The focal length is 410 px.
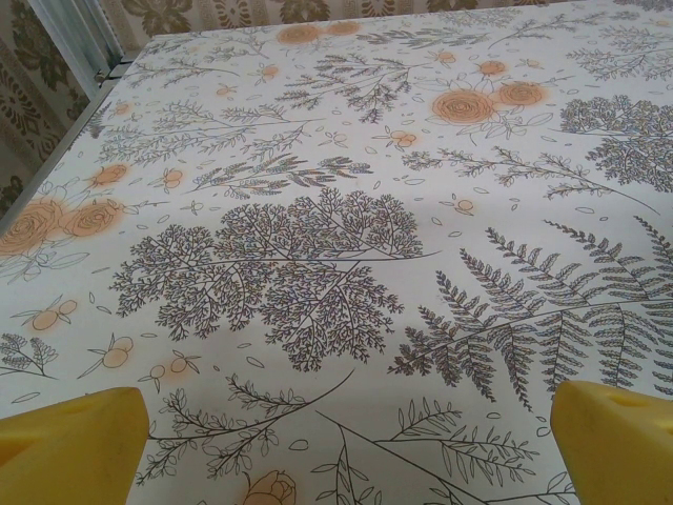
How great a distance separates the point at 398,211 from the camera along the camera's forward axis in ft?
0.711

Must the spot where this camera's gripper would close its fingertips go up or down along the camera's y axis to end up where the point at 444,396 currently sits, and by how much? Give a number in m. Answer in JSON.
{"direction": "down", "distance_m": 0.020}

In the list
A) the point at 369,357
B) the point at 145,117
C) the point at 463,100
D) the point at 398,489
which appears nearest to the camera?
the point at 398,489

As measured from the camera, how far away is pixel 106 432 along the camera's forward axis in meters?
0.080

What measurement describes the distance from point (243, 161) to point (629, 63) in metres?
0.277

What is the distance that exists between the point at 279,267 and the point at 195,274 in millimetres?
42

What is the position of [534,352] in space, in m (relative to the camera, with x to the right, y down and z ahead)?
(0.077, 0.040, 0.162)

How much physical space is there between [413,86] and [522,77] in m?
0.076

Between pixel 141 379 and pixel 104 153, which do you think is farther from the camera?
pixel 104 153

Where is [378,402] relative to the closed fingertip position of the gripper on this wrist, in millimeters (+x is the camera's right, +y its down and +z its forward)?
(13, 22, 62)

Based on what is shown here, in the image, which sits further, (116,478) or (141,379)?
(141,379)

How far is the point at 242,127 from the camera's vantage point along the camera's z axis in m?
0.281

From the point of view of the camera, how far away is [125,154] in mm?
275

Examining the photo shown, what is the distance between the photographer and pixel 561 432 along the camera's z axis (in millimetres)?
91

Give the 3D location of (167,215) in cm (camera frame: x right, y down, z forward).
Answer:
(-9.8, -2.2, 23.3)

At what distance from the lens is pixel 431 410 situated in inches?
5.98

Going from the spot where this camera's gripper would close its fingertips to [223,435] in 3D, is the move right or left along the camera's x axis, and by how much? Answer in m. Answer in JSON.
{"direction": "left", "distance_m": 0.046}

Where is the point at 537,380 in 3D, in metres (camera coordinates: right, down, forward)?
(0.075, 0.048, 0.155)

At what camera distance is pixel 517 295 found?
179 millimetres

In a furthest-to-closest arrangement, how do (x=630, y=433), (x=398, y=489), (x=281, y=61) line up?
(x=281, y=61) > (x=398, y=489) > (x=630, y=433)

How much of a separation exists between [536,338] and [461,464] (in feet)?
0.197

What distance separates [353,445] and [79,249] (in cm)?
18.0

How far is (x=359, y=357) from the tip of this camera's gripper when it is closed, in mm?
75

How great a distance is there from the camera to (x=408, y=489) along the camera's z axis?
0.136 metres

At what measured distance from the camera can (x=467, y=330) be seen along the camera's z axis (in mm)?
171

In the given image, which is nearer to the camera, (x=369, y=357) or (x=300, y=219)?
(x=369, y=357)

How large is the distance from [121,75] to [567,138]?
38.6 centimetres
